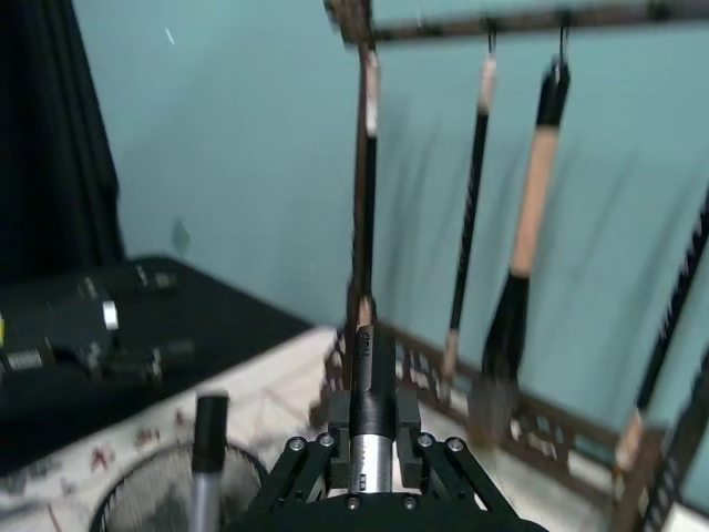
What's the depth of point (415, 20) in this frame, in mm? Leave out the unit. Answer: 407
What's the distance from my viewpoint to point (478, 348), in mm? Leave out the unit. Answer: 457
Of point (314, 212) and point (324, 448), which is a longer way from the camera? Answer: point (314, 212)
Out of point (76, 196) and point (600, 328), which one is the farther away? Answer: point (76, 196)
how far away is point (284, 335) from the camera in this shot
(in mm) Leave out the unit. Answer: 570
